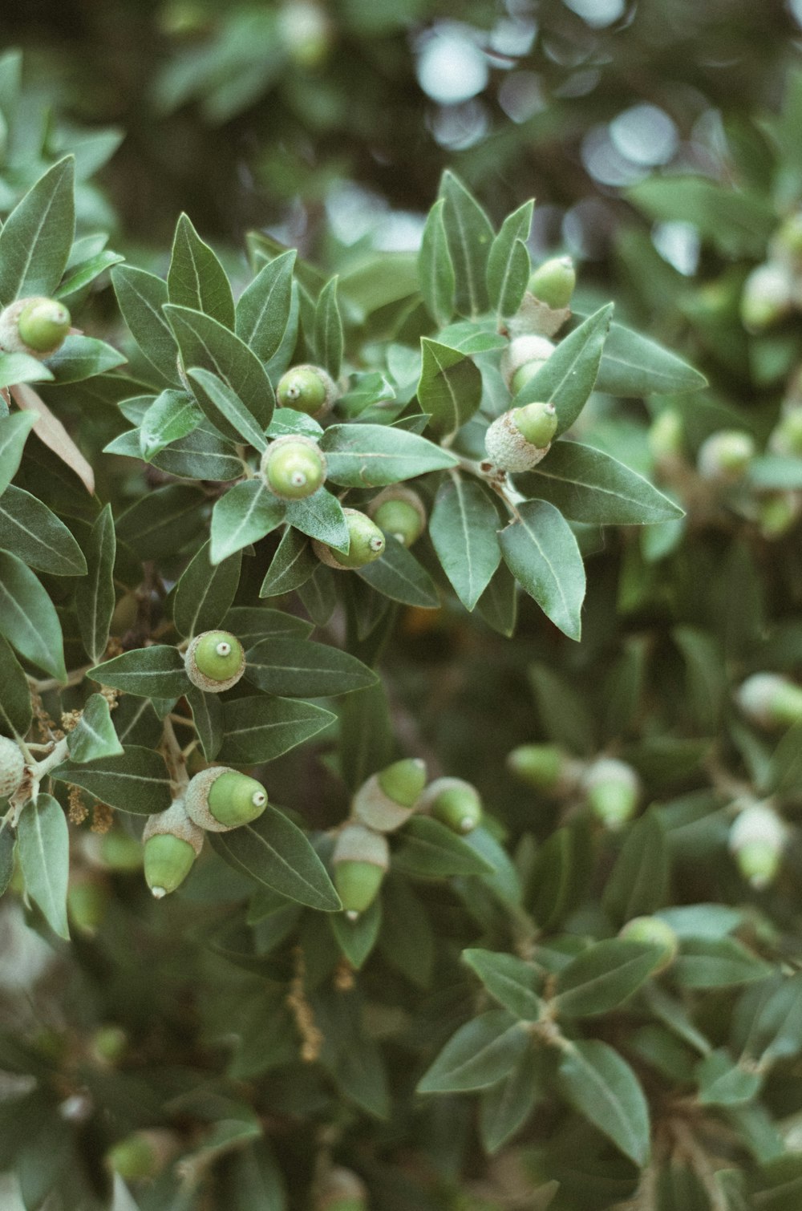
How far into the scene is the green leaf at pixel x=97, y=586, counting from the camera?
Approximately 343 millimeters
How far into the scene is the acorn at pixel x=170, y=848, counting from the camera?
Approximately 333 millimeters
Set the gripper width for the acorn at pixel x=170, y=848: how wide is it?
Approximately 12 millimeters
